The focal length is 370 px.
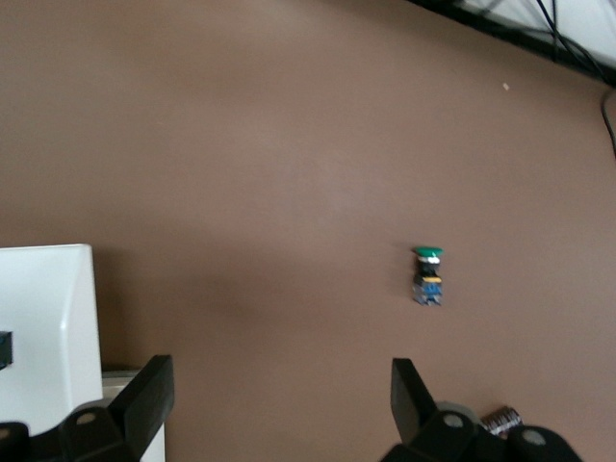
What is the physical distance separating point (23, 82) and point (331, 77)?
40.9 cm

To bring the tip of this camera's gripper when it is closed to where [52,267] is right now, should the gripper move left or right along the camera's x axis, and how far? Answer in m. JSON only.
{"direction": "left", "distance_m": 0.247}

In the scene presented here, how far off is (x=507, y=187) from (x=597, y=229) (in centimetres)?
15.8

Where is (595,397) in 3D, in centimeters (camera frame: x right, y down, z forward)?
(44.5, 25.7, 57.6)

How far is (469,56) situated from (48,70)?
0.58 m

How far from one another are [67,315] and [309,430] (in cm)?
36.7

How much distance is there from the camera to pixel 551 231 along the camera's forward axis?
0.55m

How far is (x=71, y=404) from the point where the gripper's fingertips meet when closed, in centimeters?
33.3

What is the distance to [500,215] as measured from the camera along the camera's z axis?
21.48 inches

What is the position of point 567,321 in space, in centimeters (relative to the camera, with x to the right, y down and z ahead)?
(39.3, 13.7, 56.5)

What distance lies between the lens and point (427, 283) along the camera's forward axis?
50.8 cm

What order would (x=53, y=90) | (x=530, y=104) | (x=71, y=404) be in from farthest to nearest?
(x=530, y=104) > (x=53, y=90) > (x=71, y=404)

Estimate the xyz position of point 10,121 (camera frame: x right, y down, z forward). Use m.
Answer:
(-0.398, -0.147, 0.489)

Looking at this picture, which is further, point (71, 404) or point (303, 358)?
point (303, 358)

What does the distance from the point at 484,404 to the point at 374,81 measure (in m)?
0.51

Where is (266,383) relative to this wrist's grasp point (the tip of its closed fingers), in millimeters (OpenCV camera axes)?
(-53, 159, 374)

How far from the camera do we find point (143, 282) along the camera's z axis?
0.52 m

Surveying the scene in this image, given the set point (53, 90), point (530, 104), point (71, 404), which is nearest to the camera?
point (71, 404)

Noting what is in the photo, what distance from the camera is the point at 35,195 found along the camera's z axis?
19.58 inches

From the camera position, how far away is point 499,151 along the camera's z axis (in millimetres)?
539

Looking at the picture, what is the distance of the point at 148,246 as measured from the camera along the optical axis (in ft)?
1.68

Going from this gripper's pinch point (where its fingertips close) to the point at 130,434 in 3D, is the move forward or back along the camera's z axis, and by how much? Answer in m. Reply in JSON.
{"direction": "back", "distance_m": 0.049}

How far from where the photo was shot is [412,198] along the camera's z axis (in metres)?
0.53

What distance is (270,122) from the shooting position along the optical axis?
514 mm

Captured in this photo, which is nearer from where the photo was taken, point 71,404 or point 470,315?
point 71,404

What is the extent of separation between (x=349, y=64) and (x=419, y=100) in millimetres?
110

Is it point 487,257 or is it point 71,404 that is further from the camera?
point 487,257
